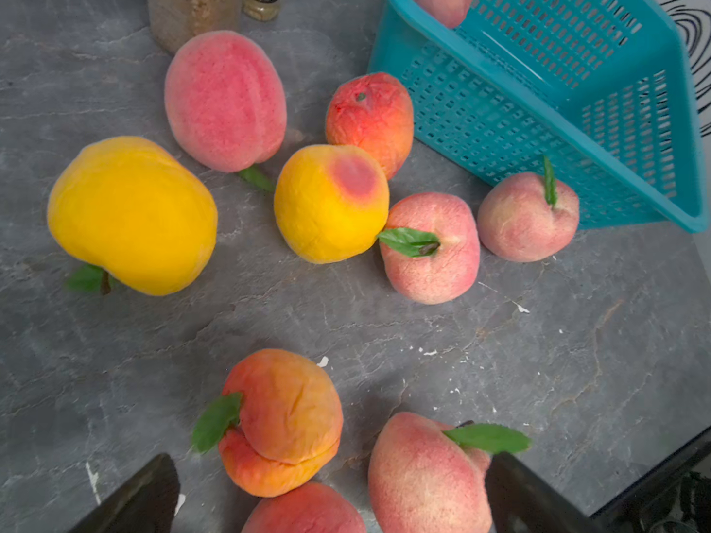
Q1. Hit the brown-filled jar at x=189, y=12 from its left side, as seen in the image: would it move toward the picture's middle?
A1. yes

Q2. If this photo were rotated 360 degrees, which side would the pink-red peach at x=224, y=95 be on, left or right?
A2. left

